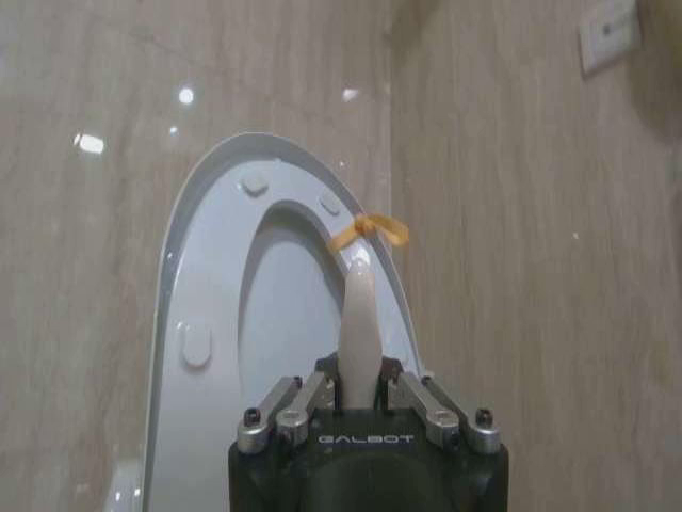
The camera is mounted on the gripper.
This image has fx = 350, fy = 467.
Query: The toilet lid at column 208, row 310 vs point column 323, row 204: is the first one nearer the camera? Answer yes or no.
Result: yes
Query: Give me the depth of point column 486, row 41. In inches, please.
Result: 33.8 inches from the camera.
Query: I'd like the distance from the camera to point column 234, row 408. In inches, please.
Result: Roughly 14.9 inches from the viewpoint.
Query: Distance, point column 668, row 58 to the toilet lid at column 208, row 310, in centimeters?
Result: 77.2 centimeters or so.
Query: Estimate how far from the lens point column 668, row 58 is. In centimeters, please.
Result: Point column 668, row 58 sits about 56.1 centimeters away.
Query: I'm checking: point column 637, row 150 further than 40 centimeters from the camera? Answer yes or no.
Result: yes
